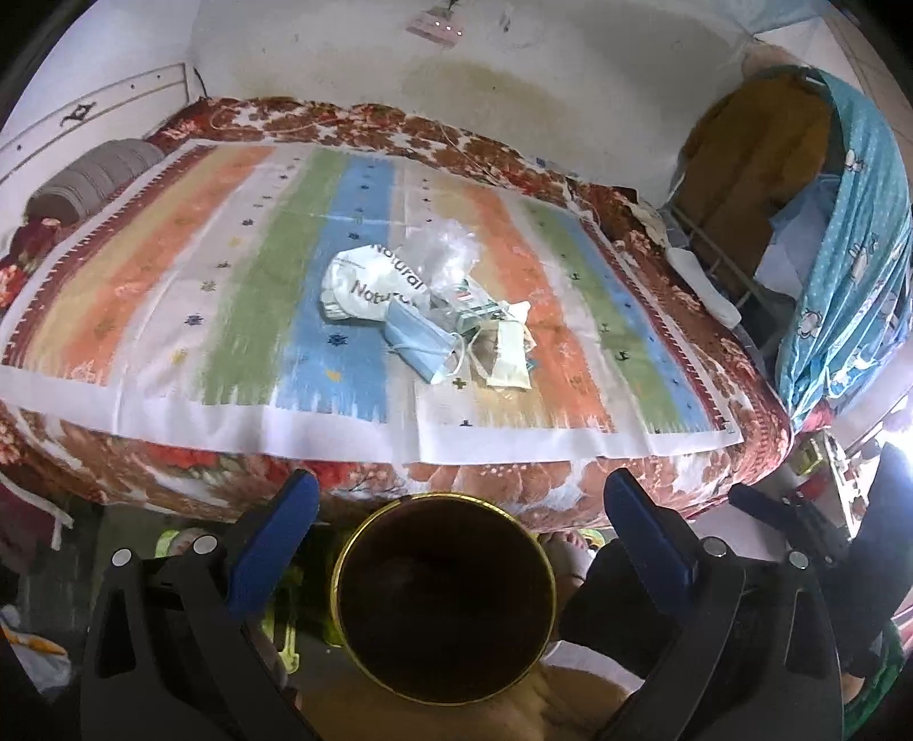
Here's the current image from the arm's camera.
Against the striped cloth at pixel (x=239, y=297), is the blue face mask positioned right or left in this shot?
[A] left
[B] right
[B] right
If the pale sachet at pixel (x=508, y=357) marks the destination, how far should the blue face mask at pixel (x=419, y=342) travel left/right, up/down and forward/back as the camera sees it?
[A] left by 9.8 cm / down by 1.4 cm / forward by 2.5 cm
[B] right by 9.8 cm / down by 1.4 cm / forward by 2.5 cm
[B] right by 9.8 cm / down by 1.4 cm / forward by 2.5 cm
